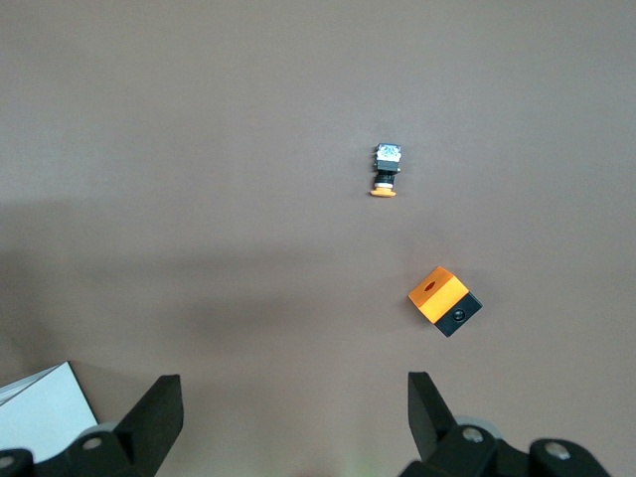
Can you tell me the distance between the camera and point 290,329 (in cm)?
64.8

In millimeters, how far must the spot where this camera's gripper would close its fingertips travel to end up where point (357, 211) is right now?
472

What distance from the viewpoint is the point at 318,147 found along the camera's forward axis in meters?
0.604

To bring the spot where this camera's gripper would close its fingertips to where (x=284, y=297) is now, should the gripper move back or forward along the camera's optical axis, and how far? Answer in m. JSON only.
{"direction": "forward", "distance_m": 0.476}

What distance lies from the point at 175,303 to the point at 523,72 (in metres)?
0.667

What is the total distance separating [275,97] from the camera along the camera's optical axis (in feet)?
1.947

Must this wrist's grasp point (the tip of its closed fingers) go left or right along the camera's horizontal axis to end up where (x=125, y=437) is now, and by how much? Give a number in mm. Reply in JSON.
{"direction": "left", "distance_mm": 47}

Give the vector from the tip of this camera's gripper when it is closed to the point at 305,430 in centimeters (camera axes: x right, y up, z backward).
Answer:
(-1.6, -27.7, -51.2)

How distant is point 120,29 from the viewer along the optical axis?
22.81 inches

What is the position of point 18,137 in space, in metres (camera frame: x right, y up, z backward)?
(-0.478, 0.162, -0.603)

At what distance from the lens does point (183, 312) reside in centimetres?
64.4

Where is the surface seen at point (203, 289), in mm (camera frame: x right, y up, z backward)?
(-195, -82, -639)

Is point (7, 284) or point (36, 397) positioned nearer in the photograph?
point (36, 397)

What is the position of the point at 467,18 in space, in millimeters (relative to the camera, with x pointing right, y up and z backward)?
(222, 335, -575)

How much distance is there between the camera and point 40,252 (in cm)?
63.0

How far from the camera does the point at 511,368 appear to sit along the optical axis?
2.153 feet

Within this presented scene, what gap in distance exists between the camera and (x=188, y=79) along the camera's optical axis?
590 mm

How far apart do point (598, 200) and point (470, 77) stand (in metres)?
0.288

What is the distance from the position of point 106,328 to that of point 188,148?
33.6 centimetres

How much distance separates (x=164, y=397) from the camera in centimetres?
13.9

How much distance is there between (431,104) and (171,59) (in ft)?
1.336

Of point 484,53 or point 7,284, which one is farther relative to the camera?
point 7,284

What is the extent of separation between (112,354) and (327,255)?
1.333ft

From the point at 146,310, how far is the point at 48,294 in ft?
0.548
